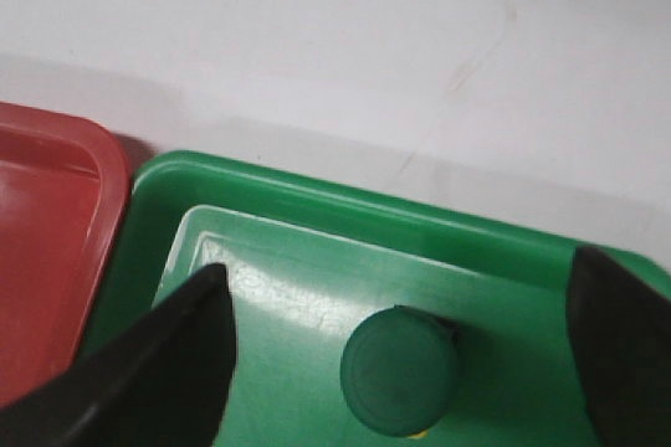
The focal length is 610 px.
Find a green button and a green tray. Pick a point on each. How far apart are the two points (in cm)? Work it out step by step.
Green button: at (399, 369), depth ≈ 19.4 cm
Green tray: at (318, 255), depth ≈ 28.6 cm
Offset in the image plane ≈ 4.1 cm
Depth offset = 28.6 - 19.4 = 9.2 cm
Straight-line distance = sqrt(offset in the image plane^2 + depth offset^2) = sqrt(4.1^2 + 9.2^2) = 10.1 cm
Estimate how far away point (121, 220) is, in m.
0.271
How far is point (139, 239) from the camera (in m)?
0.279
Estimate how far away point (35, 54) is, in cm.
33.8
